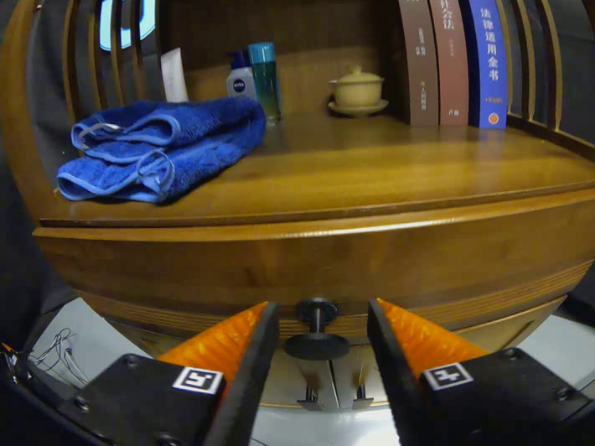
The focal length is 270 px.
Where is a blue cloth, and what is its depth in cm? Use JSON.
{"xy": [159, 146], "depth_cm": 18.8}
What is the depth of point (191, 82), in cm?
42.5
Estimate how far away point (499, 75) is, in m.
0.24
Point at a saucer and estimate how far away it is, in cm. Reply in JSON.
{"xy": [357, 111], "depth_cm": 35.8}
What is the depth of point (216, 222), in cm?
14.8
